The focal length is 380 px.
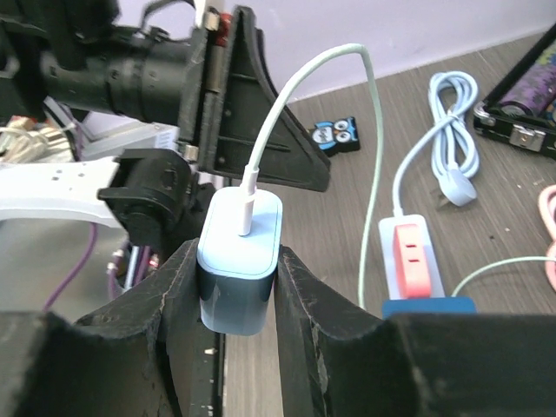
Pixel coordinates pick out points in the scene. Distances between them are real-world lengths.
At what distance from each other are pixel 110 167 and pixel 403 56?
48.6 centimetres

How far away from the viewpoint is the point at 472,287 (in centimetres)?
35.3

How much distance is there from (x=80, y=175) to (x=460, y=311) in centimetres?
35.7

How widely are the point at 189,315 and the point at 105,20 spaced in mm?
205

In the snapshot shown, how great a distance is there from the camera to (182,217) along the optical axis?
1.280 feet

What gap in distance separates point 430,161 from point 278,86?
309 millimetres

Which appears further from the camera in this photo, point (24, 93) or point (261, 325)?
point (24, 93)

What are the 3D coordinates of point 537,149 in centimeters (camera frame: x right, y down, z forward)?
(26.4, -6.0, 40.5)

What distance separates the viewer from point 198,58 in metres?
0.219

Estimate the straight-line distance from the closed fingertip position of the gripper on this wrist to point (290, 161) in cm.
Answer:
11.1

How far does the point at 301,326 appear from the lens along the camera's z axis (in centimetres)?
7.3

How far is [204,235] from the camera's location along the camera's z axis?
128 millimetres

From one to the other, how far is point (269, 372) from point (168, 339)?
307 millimetres

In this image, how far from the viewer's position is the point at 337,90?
0.582m

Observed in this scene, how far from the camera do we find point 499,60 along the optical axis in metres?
0.524

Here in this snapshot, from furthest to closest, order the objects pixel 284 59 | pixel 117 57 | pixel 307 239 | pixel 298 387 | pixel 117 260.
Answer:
1. pixel 284 59
2. pixel 117 260
3. pixel 307 239
4. pixel 117 57
5. pixel 298 387

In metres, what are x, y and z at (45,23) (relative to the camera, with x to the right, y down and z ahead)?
(-0.139, -0.110, 0.211)

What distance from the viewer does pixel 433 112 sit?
0.462m

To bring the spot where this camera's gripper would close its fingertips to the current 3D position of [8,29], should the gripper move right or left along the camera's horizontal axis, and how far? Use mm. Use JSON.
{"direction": "left", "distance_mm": 154}

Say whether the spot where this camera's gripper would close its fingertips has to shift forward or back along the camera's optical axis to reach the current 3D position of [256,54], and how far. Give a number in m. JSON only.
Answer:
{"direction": "forward", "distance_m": 0.071}

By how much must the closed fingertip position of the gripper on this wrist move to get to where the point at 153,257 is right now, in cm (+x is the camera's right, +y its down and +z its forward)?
(-15.0, 4.8, 33.8)

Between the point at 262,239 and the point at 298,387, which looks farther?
the point at 262,239

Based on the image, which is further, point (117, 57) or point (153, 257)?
point (153, 257)

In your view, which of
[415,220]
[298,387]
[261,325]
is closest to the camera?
[298,387]

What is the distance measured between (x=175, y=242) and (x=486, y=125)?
0.364 meters

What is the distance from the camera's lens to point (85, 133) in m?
0.695

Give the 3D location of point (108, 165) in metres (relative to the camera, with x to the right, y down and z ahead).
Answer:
(-0.174, -0.044, 0.371)
